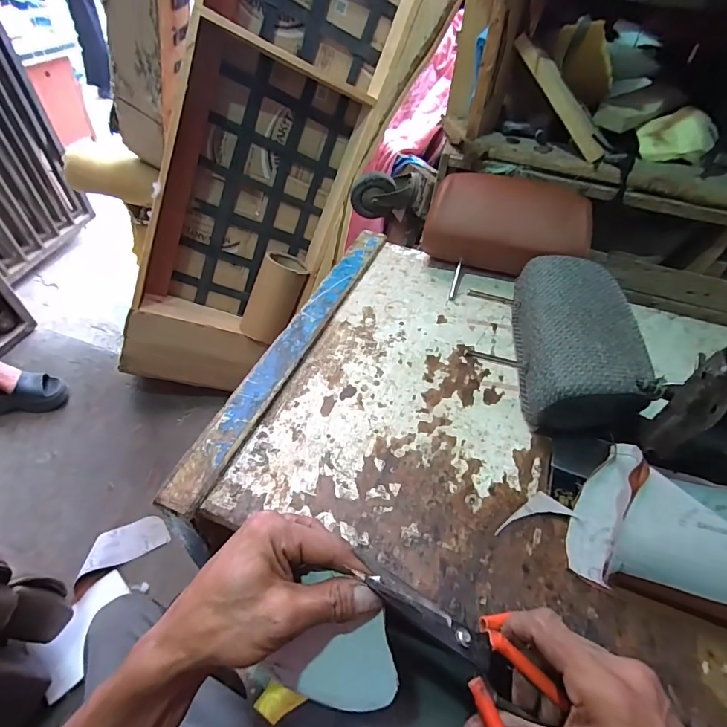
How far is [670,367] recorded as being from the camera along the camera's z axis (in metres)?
0.628

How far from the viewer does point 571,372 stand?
0.479 meters

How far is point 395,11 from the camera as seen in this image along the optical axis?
40.04 inches

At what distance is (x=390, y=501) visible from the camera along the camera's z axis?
47.9cm

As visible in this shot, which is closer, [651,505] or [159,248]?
[651,505]

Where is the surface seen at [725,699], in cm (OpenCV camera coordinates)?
(31.5, 29.3, 37.4)

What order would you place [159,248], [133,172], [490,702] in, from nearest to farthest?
[490,702], [159,248], [133,172]

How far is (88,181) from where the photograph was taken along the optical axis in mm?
1314

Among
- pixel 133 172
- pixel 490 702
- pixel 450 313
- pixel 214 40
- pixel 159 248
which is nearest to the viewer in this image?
pixel 490 702

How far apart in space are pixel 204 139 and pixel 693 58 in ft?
3.364

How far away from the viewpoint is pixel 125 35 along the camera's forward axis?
3.292ft

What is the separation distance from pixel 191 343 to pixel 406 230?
68.0 cm

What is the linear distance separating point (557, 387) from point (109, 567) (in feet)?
3.603

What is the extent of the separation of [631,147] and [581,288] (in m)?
0.331

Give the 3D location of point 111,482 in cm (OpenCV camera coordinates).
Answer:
(-68.3, 32.4, 116.7)

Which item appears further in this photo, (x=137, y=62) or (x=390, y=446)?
(x=137, y=62)

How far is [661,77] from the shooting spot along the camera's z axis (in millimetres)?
693

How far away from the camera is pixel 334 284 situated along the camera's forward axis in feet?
2.350

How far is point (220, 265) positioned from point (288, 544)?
1.150 meters

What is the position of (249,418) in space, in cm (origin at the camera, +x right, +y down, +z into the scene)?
(-14.2, 6.9, 53.4)

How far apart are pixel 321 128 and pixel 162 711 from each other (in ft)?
3.989

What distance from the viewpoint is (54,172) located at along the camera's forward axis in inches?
78.22
